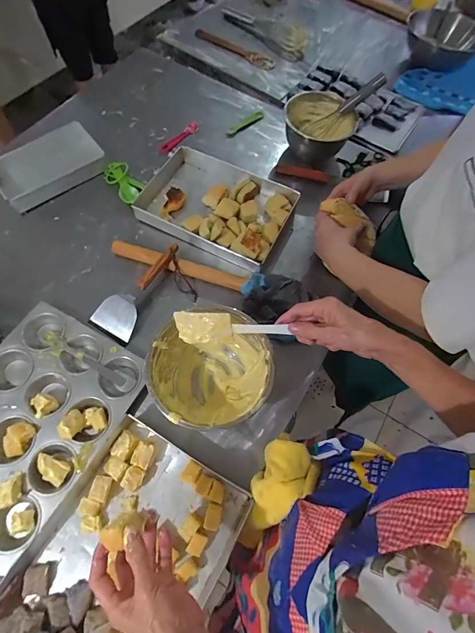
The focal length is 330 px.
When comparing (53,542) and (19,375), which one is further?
(19,375)

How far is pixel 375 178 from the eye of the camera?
2.228 feet

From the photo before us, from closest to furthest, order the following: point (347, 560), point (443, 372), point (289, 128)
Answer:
point (347, 560) < point (443, 372) < point (289, 128)

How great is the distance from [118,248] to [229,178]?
31.2 cm

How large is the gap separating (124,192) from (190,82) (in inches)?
17.82

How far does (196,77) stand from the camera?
963 millimetres

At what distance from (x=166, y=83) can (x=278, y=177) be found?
475mm

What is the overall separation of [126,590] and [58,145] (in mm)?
844

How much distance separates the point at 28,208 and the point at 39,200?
0.099ft

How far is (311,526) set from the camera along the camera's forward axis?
1.241ft

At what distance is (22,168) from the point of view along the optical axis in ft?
2.472

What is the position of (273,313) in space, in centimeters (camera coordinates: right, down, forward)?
(6.7, -0.6, 61.5)

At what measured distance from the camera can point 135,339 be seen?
0.630 metres

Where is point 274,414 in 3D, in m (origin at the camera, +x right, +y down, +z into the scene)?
(0.067, 0.175, 0.599)

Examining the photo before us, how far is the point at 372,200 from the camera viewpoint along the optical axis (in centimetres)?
74.5

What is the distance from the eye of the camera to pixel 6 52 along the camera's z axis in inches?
65.17

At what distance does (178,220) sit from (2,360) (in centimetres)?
43.3

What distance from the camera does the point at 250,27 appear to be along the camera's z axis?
3.580 feet

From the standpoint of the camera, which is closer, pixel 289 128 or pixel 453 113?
pixel 289 128

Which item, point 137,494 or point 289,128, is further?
point 289,128

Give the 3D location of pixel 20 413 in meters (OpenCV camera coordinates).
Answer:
(-0.350, 0.157, 0.538)

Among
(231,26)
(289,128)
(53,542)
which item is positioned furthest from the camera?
(231,26)

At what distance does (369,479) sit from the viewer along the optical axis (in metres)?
0.390
